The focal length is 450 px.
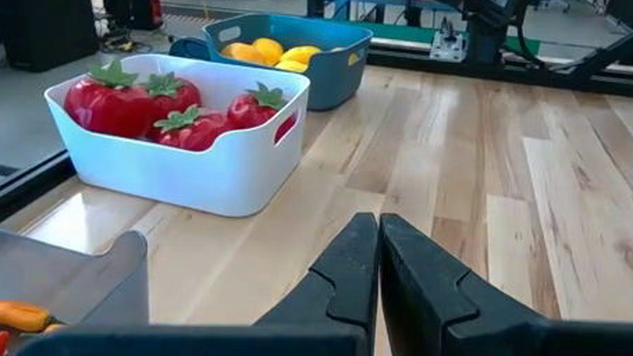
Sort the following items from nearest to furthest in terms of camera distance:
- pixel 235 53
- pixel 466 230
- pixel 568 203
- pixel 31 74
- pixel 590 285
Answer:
1. pixel 590 285
2. pixel 466 230
3. pixel 568 203
4. pixel 235 53
5. pixel 31 74

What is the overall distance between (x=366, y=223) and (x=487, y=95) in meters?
0.59

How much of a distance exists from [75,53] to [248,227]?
376.3cm

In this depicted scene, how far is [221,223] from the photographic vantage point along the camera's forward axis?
1.186 feet

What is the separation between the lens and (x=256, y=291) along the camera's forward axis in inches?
11.81

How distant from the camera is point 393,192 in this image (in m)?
0.40

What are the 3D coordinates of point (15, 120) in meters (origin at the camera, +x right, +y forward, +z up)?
(-1.686, 2.590, 0.327)

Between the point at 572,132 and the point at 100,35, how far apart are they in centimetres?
421.8

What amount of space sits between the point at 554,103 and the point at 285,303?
64.4 cm

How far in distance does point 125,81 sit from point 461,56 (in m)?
0.52

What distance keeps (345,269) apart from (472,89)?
62.8cm

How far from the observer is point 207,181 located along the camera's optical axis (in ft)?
1.15

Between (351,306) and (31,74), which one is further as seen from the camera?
(31,74)

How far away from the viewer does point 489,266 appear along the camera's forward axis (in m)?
0.32

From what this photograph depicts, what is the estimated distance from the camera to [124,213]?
0.37 metres

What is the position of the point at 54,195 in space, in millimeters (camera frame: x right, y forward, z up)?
(-219, 389, -14)

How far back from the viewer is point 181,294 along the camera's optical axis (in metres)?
0.30

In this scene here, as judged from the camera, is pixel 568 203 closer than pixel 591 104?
Yes

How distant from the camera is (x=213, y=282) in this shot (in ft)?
1.00

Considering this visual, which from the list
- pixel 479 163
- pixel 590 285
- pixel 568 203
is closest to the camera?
pixel 590 285

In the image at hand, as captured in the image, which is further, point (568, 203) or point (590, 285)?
point (568, 203)

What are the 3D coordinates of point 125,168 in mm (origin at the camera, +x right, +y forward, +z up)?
(-154, 373, 8)

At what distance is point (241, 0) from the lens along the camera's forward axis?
16.484 feet
